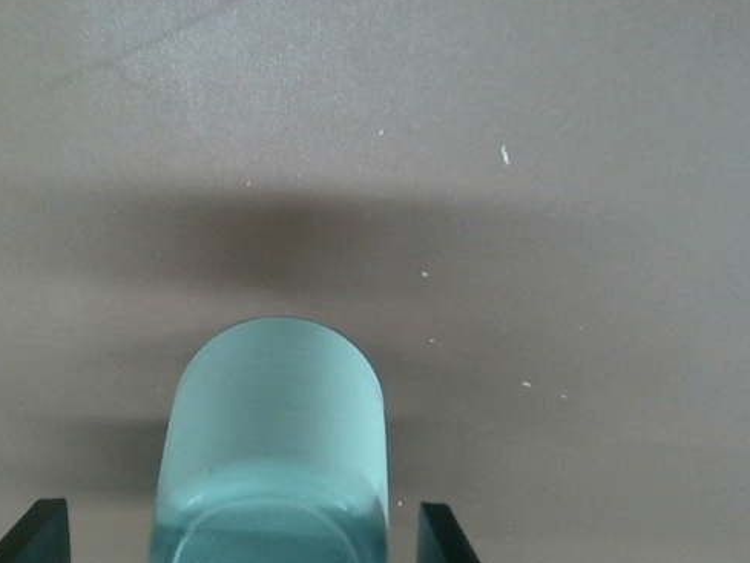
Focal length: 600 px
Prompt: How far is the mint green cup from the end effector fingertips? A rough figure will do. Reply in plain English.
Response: My estimate: 42 millimeters.

